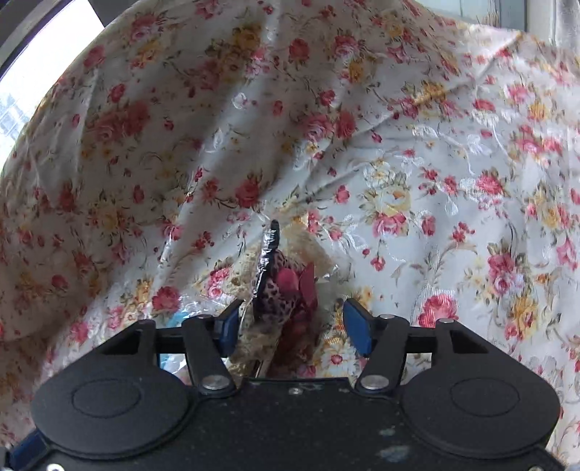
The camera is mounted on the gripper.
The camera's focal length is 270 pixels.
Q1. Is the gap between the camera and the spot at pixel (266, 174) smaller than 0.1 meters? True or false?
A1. False.

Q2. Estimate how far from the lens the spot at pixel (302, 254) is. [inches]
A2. 5.4 inches.

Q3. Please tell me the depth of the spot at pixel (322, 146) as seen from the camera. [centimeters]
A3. 21.9 centimeters.

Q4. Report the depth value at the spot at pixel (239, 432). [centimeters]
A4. 4.1 centimeters.

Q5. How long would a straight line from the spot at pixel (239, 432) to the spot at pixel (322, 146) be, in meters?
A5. 0.214 meters.

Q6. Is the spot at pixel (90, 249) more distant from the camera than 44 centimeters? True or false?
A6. False.

